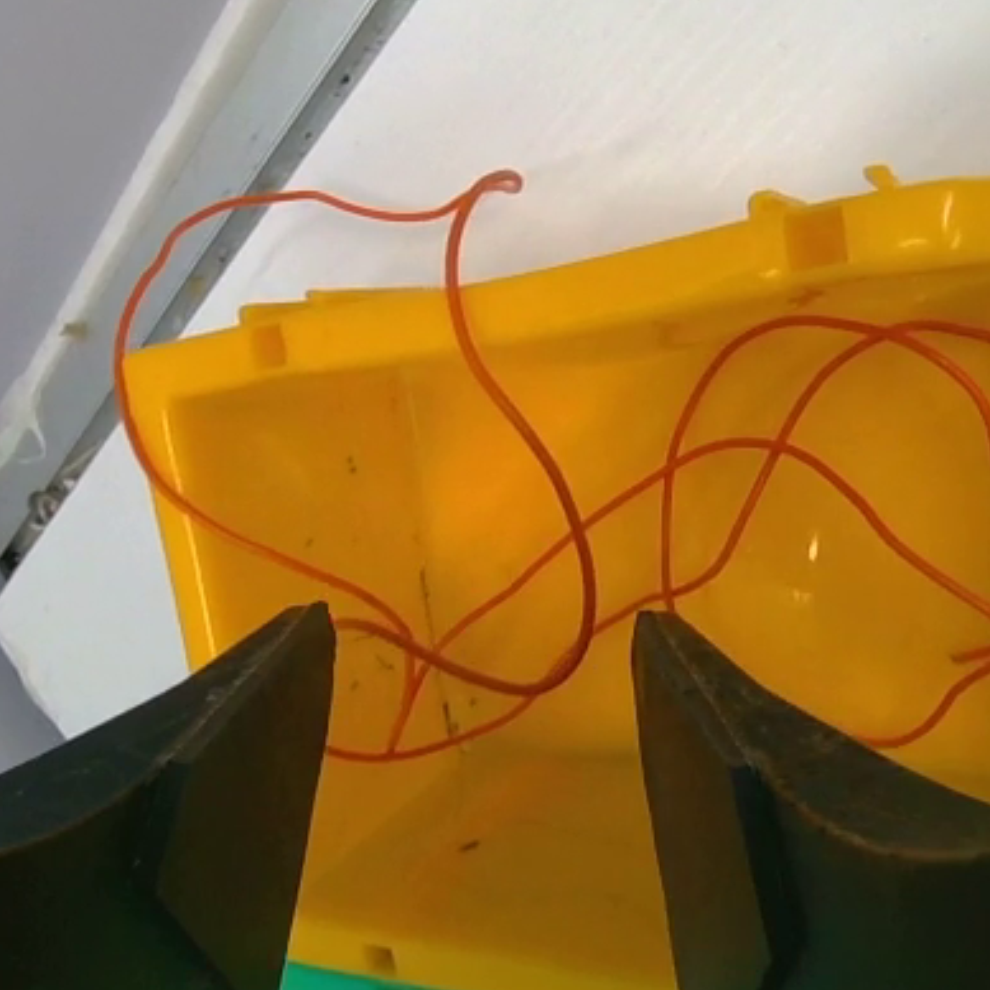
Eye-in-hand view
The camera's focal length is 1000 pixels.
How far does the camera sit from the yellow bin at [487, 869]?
Around 20.0 centimetres.
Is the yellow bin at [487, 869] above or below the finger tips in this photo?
Below.
